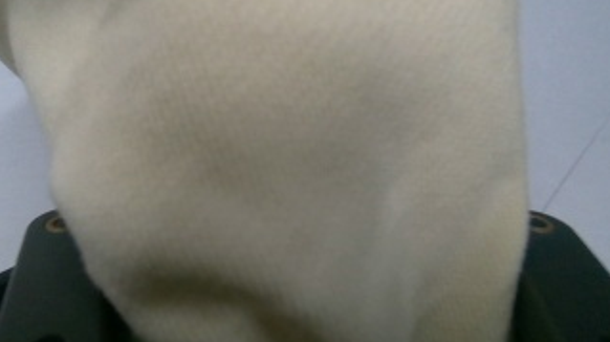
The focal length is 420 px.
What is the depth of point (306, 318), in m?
0.058
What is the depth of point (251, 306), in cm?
5.8
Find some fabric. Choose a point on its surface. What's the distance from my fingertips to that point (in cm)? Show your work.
Where the fingertips would meet: pixel (267, 175), depth: about 10.8 cm
Fabric: pixel (293, 201), depth: about 5.6 cm
Forward = object depth - fingertip depth = 5.6 - 10.8 = -5.2 cm
Right of the fingertips: about 0.1 cm
Down from the fingertips: about 0.6 cm
Distance = sqrt(forward^2 + right^2 + down^2) = sqrt((-5.2)^2 + 0.1^2 + 0.6^2) = 5.2 cm
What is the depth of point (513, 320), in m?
0.068
